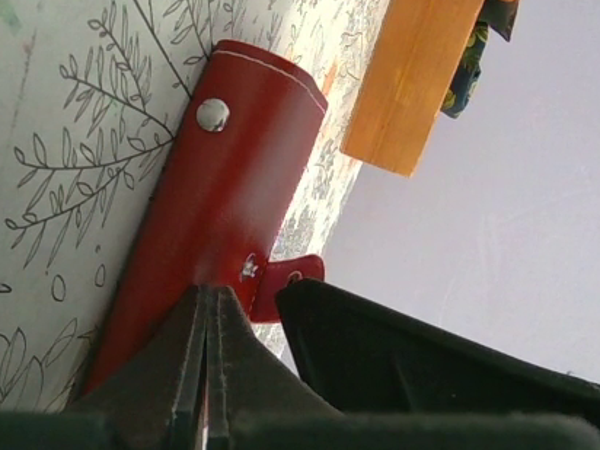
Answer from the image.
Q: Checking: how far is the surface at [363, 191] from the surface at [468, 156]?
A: 11.5 cm
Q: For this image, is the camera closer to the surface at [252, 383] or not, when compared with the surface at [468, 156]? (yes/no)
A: yes
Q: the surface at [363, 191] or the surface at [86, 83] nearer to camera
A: the surface at [86, 83]
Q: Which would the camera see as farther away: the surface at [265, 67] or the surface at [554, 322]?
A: the surface at [554, 322]
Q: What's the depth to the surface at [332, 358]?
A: 16.1 cm
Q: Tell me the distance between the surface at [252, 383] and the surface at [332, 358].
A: 7.7 cm
